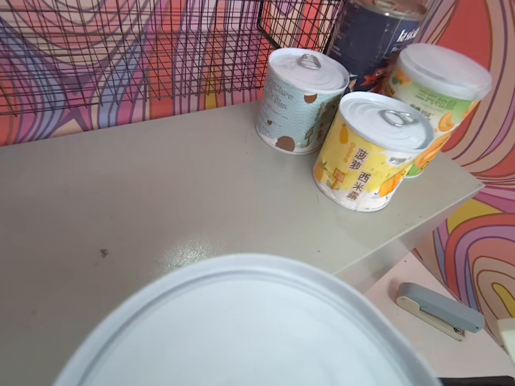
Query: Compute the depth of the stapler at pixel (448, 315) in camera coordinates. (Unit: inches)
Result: approx. 21 in
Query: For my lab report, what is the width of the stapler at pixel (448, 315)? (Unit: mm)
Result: approx. 66 mm
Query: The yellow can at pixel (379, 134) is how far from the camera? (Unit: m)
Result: approx. 0.20 m
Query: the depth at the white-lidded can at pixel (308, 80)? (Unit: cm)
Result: approx. 23 cm
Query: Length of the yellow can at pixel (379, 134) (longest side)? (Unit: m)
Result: approx. 0.10 m
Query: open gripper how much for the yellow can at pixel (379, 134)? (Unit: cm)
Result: approx. 7 cm
